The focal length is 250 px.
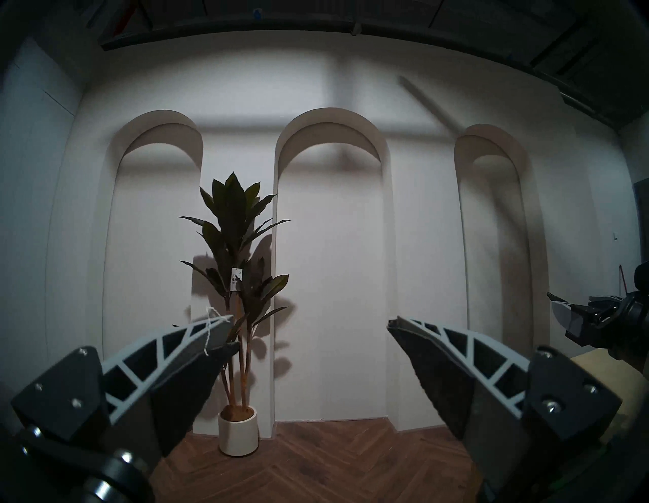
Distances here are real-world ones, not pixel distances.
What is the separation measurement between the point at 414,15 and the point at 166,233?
4.42 m

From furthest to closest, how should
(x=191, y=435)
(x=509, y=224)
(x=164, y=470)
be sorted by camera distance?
(x=509, y=224), (x=191, y=435), (x=164, y=470)

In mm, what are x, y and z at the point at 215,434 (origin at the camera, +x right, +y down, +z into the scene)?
(-640, 1137, 1351)

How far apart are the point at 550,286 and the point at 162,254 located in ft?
9.58

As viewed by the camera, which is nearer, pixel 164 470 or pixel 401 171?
pixel 164 470

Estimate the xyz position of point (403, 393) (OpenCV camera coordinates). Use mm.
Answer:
(528, 903, 1459)

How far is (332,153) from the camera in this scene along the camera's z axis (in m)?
1.86

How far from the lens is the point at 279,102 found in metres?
1.68

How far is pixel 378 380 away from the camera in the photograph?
1651 millimetres

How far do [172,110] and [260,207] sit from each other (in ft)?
3.64

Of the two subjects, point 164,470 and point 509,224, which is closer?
point 164,470

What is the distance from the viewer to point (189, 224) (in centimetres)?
169.7

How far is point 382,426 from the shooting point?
4.872 feet

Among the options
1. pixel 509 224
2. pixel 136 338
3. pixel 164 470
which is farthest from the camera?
pixel 509 224

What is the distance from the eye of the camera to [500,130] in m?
1.80

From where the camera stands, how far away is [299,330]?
167.1 cm

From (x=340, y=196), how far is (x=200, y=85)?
1.35m

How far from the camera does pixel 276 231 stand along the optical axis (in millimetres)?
1753

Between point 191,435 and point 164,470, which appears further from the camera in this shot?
point 191,435

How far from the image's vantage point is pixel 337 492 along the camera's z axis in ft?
3.02

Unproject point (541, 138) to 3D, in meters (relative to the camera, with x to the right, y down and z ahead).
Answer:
(1.996, -1.001, 1.824)

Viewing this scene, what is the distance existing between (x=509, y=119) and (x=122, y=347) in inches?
140.79

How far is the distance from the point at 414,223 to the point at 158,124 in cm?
207.5
